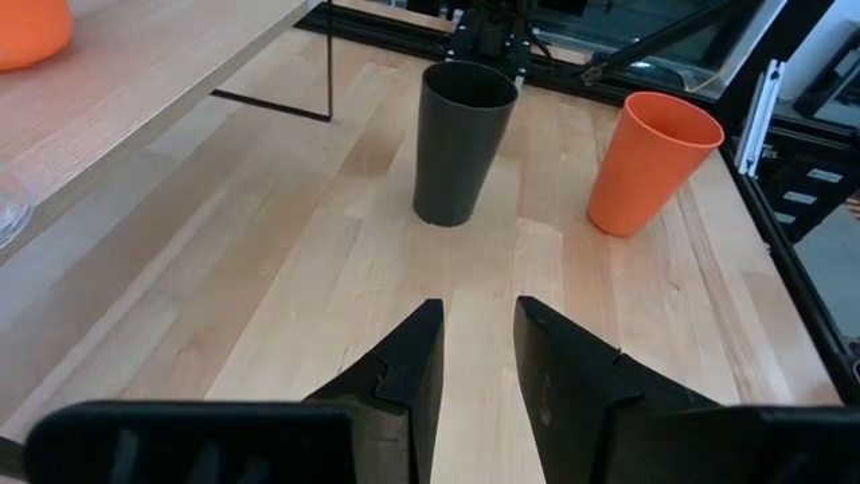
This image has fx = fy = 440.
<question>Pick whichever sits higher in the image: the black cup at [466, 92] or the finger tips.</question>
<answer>the black cup at [466, 92]</answer>
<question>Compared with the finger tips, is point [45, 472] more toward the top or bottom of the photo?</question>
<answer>bottom</answer>
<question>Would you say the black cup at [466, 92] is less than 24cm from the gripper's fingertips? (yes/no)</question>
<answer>no</answer>
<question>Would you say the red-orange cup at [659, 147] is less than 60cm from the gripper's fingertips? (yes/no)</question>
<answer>yes</answer>
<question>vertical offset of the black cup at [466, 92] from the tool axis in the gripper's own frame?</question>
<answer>up 5.3cm</answer>
